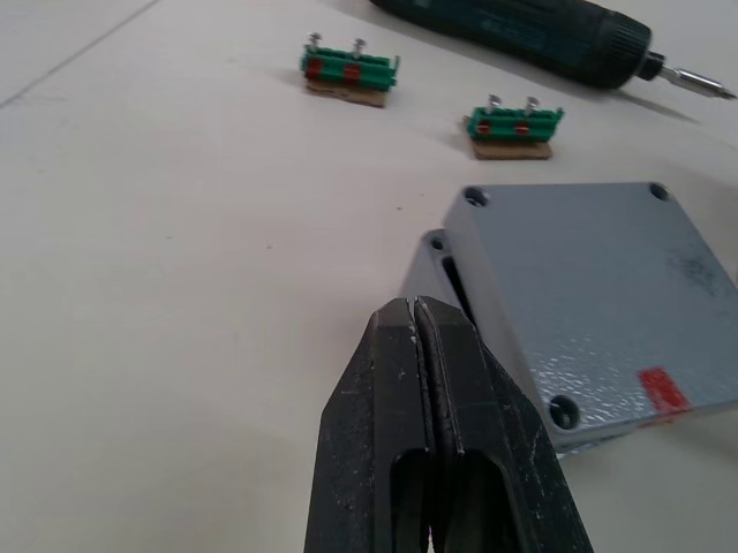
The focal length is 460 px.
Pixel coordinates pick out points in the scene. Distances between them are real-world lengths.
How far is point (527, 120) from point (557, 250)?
11.9 cm

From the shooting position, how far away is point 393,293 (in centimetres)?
16.3

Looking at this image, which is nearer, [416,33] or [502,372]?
[502,372]

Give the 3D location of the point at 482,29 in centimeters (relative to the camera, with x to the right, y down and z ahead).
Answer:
(6.3, -14.1, 25.2)

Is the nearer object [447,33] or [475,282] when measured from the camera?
[475,282]

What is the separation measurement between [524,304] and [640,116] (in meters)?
0.23

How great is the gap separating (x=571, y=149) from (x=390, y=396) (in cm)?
21.8

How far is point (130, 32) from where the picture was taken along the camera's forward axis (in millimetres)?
216

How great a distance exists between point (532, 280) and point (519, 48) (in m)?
0.20

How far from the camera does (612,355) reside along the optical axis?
10.5cm

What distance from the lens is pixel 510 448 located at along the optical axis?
5.9 centimetres

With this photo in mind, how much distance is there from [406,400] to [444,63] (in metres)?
0.23

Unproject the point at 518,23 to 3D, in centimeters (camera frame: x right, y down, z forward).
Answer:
(8.2, -14.1, 24.6)

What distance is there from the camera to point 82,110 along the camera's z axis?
0.18m

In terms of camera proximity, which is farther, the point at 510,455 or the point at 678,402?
the point at 678,402

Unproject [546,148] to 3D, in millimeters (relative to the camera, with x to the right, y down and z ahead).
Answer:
(88, -66, 226)

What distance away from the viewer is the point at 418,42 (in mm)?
257

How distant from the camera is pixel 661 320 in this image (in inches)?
4.45

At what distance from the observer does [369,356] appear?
0.07 m

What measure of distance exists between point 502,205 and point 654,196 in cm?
5.4

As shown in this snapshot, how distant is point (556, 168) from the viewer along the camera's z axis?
225 millimetres

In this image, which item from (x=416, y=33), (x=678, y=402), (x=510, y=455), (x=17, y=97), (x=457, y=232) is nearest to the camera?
(x=510, y=455)

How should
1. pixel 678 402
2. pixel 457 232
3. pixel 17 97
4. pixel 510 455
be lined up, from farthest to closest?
1. pixel 17 97
2. pixel 457 232
3. pixel 678 402
4. pixel 510 455
